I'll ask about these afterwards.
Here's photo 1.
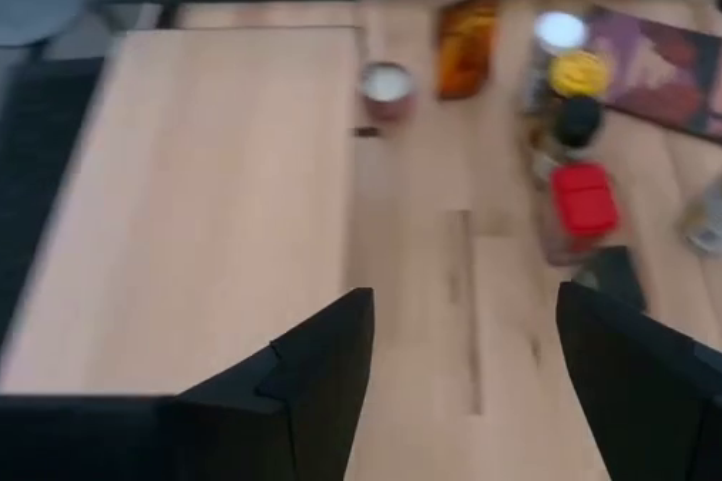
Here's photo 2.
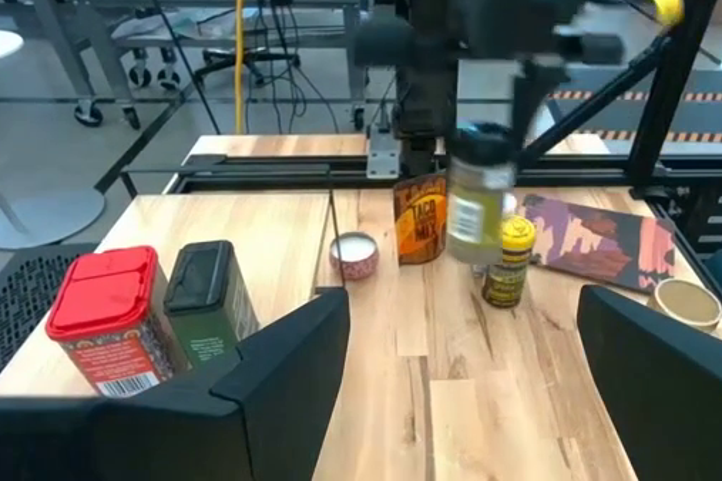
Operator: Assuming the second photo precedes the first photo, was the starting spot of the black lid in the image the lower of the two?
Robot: Yes
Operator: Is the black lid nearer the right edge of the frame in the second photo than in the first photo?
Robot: No
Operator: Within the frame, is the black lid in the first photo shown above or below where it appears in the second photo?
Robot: Above
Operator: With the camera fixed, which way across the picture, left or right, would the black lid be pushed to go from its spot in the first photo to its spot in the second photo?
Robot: Left
